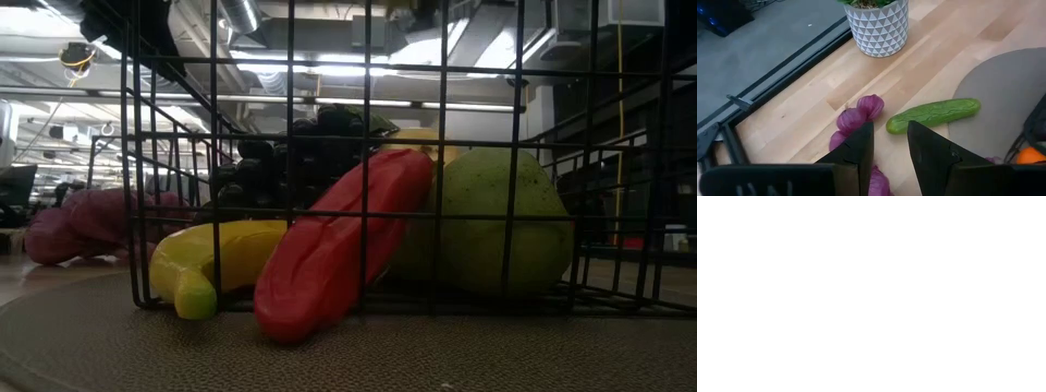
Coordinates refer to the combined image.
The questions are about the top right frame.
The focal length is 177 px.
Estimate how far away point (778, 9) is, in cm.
232.3
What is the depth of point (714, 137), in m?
0.358
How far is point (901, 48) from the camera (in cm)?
43.0
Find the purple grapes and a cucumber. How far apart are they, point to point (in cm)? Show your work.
Purple grapes: at (861, 111), depth ≈ 31.5 cm
Cucumber: at (934, 114), depth ≈ 30.9 cm
Gap across the image ≈ 12.8 cm
Depth gap = 31.5 − 30.9 = 0.6 cm
Distance = √(gap across the image² + depth gap²) = √(12.8² + 0.6²) = 12.8 cm
